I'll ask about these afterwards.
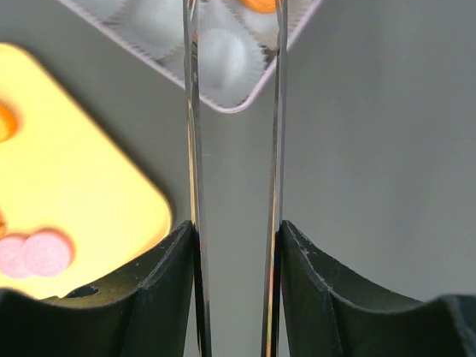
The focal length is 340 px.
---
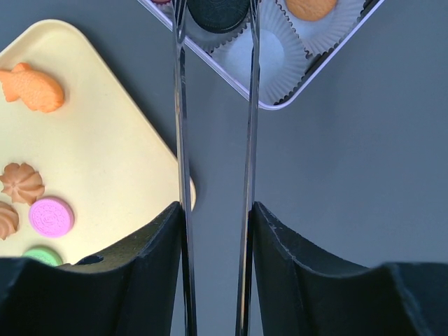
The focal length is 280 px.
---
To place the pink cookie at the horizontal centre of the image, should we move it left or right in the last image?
Right

